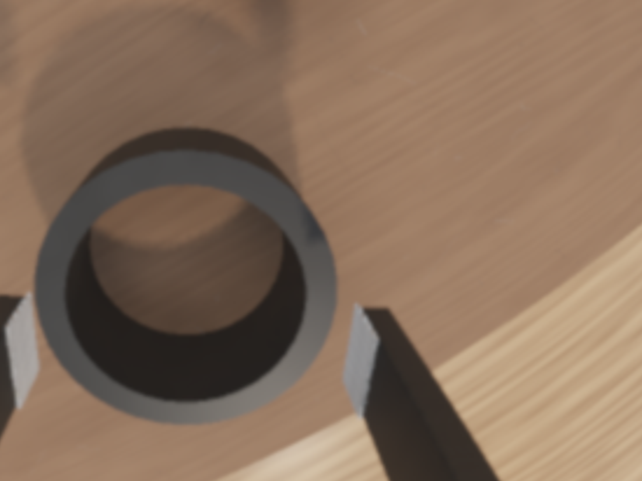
### Find the distance between the point at (171, 372) and the camera.
A. 66.5 centimetres
B. 10.3 centimetres
C. 19.1 centimetres
D. 35.7 centimetres
C. 19.1 centimetres

### Estimate how far from the lens the point at (573, 255) is.
A. 109.6 centimetres
B. 67.2 centimetres
C. 41.2 centimetres
D. 25.3 centimetres
D. 25.3 centimetres

### Between the point at (222, 1) and the point at (573, 255), how far is it?
A. 68.1 centimetres
B. 19.7 centimetres
C. 36.7 centimetres
D. 10.6 centimetres
B. 19.7 centimetres

### What depth would a depth sensor at the camera report for the point at (318, 339)?
A. 17.8 centimetres
B. 26.5 centimetres
C. 39.4 centimetres
D. 58.6 centimetres
A. 17.8 centimetres

